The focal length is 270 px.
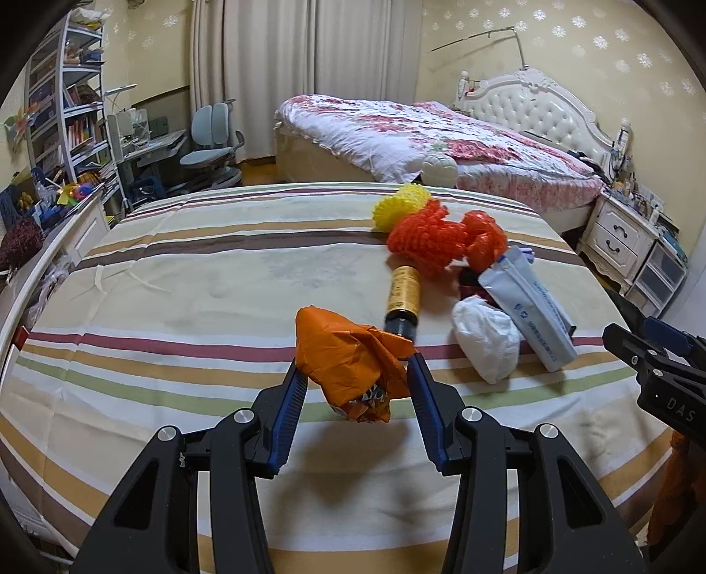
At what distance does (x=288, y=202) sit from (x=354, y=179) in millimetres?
524

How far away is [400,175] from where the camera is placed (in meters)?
0.617

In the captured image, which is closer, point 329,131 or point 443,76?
point 329,131

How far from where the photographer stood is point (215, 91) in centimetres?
168.5

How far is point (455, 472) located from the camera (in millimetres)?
61

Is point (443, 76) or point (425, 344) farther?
point (443, 76)

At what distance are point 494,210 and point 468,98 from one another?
2835mm

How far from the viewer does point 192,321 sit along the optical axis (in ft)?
0.606

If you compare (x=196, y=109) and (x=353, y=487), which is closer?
(x=353, y=487)

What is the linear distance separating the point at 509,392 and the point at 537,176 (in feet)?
3.366

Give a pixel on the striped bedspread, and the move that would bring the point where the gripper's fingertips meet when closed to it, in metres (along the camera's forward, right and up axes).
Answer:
(177, 283), offset (0.086, -0.171, 0.048)

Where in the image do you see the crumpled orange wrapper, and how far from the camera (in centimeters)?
(353, 364), 9.2 centimeters

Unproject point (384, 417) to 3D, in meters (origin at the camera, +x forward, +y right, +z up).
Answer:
(0.113, 0.013, -0.054)

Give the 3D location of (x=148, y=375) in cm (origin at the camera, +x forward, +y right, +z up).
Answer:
(14.4, -14.8, -5.5)

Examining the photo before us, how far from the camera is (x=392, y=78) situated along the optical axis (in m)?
2.314

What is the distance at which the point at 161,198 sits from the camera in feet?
4.482

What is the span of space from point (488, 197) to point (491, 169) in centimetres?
38.7

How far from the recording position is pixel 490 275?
0.563ft

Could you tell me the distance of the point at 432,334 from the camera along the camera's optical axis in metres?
0.188
